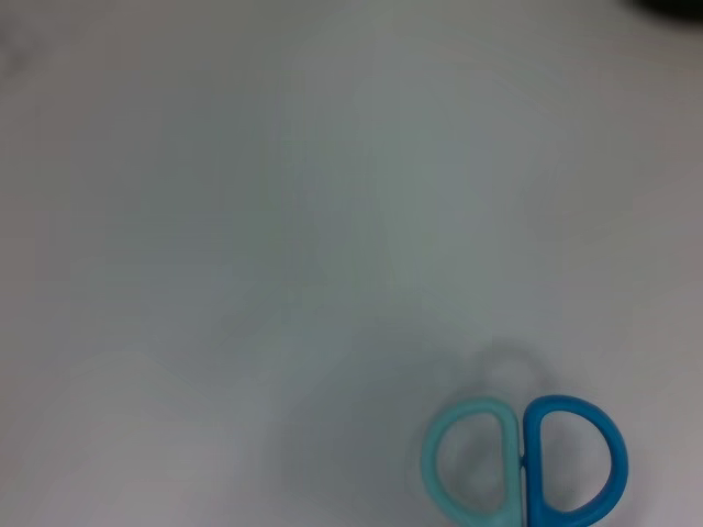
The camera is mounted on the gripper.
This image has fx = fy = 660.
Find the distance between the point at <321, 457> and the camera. Somewhere near 199mm.
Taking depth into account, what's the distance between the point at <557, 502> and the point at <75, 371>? Looks like 149mm.
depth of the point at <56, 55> About 217mm.
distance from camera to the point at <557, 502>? Its depth is about 197mm.
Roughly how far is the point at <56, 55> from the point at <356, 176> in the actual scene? Close to 105mm.
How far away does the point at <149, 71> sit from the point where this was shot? I'd estimate 216mm.
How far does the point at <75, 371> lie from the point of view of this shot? 204mm from the camera.
